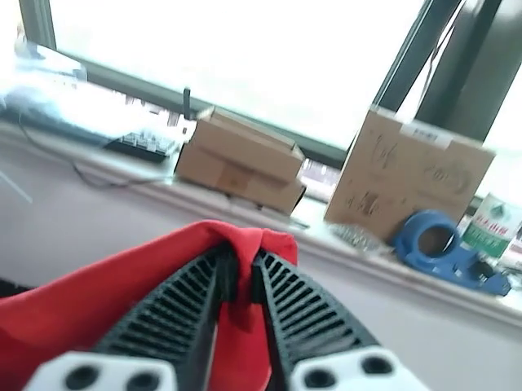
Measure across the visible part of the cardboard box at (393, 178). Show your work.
Physical span ≈ 18.2 cm
Edge pixels: (347, 161), (467, 205)
Span in the image = √((467 − 347)² + (205 − 161)²) = 128 px
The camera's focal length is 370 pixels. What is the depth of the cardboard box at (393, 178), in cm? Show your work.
Depth = focal length × physical span / span in the image = 370 × 18.2 / 128 = 52.6 cm
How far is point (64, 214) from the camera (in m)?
0.528
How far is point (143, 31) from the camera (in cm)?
84.5
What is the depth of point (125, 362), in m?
0.073
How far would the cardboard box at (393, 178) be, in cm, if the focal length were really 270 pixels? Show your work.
Depth = focal length × physical span / span in the image = 270 × 18.2 / 128 = 38.4 cm
